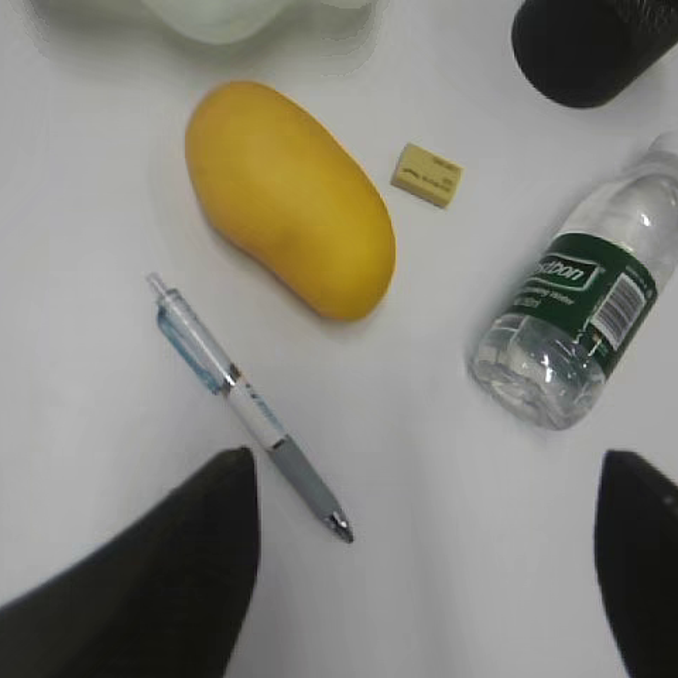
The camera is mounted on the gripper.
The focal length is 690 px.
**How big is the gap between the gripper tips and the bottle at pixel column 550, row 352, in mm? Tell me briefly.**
195 millimeters from the fingertips.

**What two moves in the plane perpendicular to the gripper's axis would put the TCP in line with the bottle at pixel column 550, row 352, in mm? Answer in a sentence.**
Shift 58 millimeters right and 53 millimeters down.

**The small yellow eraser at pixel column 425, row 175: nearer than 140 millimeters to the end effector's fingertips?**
No.

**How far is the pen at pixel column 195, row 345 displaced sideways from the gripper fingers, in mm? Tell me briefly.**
97 millimeters left or so.

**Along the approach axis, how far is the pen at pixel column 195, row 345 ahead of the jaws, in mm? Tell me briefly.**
Around 175 millimeters to go.

